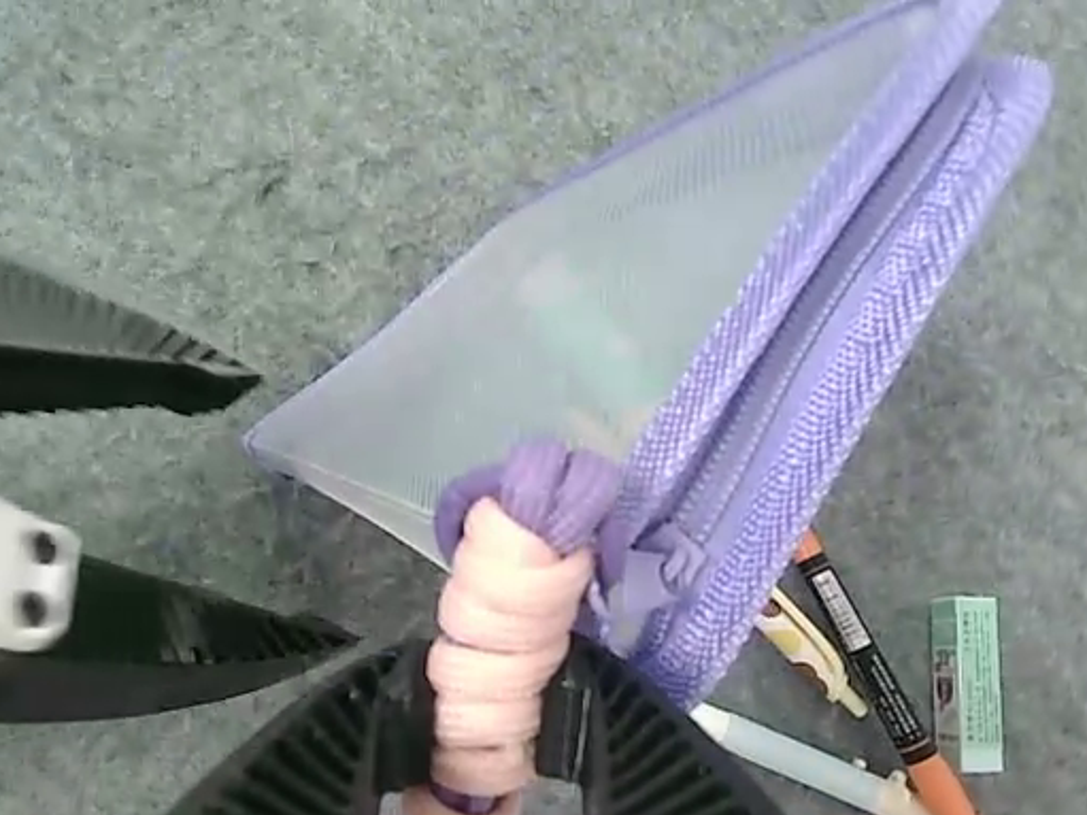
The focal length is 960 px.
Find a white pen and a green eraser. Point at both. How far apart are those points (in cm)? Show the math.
White pen: at (854, 788), depth ≈ 32.1 cm
Green eraser: at (966, 682), depth ≈ 32.6 cm
Difference in the image plane ≈ 5.3 cm
Depth difference = 32.6 − 32.1 = 0.5 cm
Total distance = √(difference in the image plane² + depth difference²) = √(5.3² + 0.5²) = 5.3 cm
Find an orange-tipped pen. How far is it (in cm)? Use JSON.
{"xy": [873, 690], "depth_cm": 32.3}
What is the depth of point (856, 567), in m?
0.340
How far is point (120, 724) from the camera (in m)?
0.291
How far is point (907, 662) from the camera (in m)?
0.337
